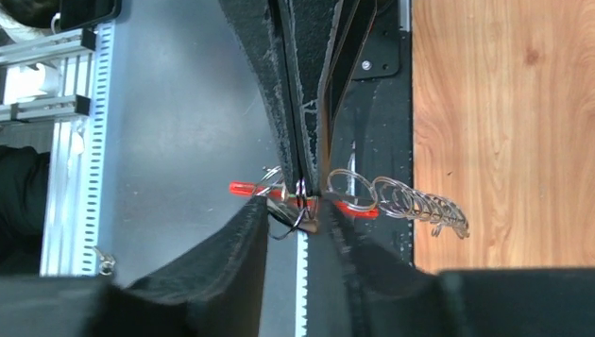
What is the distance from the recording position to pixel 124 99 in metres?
0.623

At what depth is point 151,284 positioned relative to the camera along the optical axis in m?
0.073

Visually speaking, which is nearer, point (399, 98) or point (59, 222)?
point (399, 98)

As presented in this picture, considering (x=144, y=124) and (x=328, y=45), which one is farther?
(x=144, y=124)

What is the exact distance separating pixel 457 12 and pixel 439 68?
0.206 feet

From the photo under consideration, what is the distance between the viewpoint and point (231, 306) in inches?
3.04

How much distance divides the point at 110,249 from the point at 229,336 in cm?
60.2

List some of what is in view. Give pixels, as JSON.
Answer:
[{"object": "red oblong tag", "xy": [244, 189]}, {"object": "keyring", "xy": [302, 191]}]

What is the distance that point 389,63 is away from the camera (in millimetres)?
445

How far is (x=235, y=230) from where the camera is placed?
108 millimetres

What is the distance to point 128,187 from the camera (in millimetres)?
601

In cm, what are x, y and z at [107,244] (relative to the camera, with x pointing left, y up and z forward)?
(28.7, -11.3, 61.1)

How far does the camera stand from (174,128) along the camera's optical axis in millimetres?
575

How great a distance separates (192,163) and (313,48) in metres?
0.471

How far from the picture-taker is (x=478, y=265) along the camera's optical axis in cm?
39.7

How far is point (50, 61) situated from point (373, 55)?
0.576 meters

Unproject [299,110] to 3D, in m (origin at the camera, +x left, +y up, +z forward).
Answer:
(-0.001, 0.017, 0.119)

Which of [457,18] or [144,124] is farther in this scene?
[144,124]
